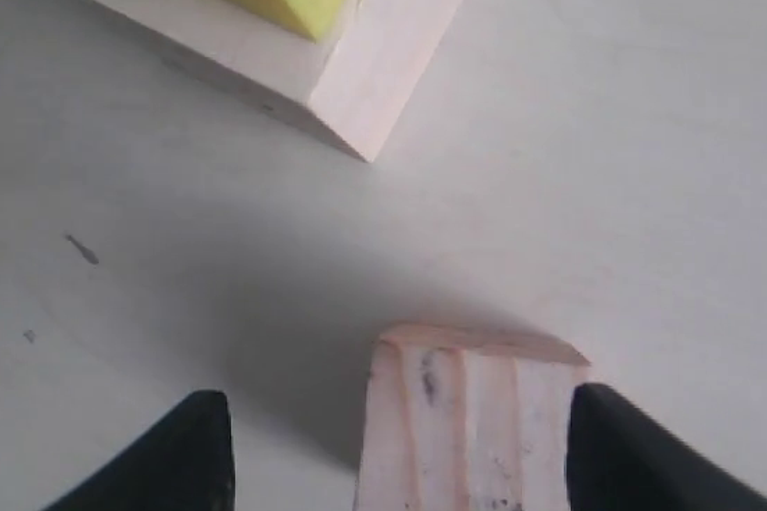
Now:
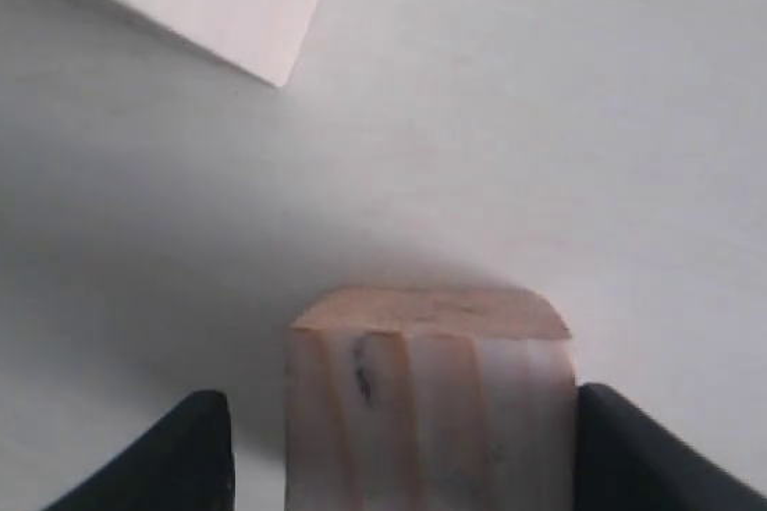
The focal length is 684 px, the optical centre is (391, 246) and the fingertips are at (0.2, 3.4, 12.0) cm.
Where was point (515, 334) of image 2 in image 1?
[547, 359]
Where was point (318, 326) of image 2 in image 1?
[395, 341]
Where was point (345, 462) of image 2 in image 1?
[408, 445]
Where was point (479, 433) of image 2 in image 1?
[514, 431]
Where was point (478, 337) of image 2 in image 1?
[518, 358]
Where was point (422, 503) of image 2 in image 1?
[465, 483]
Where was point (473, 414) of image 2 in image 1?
[511, 415]
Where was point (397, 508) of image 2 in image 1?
[445, 485]
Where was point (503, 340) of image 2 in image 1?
[538, 362]
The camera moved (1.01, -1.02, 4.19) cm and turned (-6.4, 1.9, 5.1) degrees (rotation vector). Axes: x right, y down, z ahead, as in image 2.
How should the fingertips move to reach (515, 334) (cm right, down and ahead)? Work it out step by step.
Match in image 1: (547, 359)
Lens distortion: small
Without the rotation = (547, 359) rotated by (6.4, -1.9, -5.1) degrees = (528, 268)
Parallax in y = 268 - 334 = -66 px
Pixels from centre = 268 - 246 = 22 px
Depth = (focal length × move down - pixels from centre × move ahead) / parallax = (684 × (-1.02) - 22 × 4.19) / (-66) = (-697.68 - 92.18) / (-66) = -789.86 / (-66) = 12.0 cm
Right of the camera = (x - centre x) × depth / focal length = (515 - 391) × 12.0 / 684 = 2.2 cm
Down from the camera = (y - centre y) × depth / focal length = (334 - 246) × 12.0 / 684 = 1.5 cm
Offset = (right, down, depth) - fingertips = (2.2, 1.5, 12.0) - (0.2, 3.4, 12.0) = (2.0, -1.9, 0.0) cm
Between the fingers? maybe
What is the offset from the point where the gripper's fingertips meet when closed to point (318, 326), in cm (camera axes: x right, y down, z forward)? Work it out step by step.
Match in image 1: (395, 341)
Lens distortion: small
Without the rotation = (395, 341) rotated by (6.4, -1.9, -5.1) degrees = (377, 264)
Parallax in y = 264 - 326 = -62 px
Pixels from centre = 264 - 246 = 18 px
Depth = (focal length × move down - pixels from centre × move ahead) / parallax = (684 × (-1.02) - 18 × 4.19) / (-62) = (-697.68 - 75.42) / (-62) = -773.1 / (-62) = 12.5 cm
Right of the camera = (x - centre x) × depth / focal length = (318 - 391) × 12.5 / 684 = -1.3 cm
Down from the camera = (y - centre y) × depth / focal length = (326 - 246) × 12.5 / 684 = 1.5 cm
Offset = (right, down, depth) - fingertips = (-1.3, 1.5, 12.5) - (0.2, 3.4, 12.0) = (-1.5, -1.9, 0.5) cm
Between the fingers? maybe
